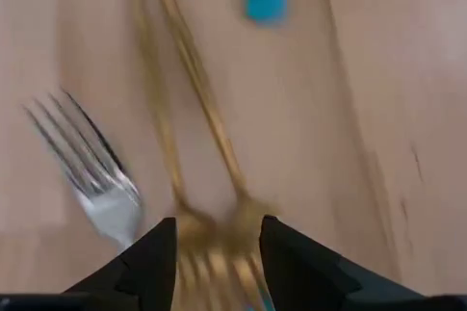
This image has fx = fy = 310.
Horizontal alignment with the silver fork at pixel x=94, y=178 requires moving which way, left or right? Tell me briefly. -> Easy: left.
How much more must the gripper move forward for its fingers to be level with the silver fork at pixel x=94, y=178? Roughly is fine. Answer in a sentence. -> I'd say 4 cm.
